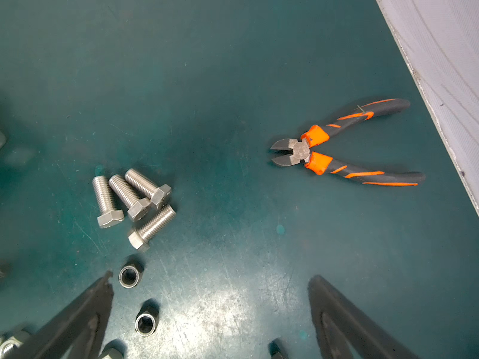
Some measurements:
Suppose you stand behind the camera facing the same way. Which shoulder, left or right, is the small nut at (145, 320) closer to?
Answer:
left
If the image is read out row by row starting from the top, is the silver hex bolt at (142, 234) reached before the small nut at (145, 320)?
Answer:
yes
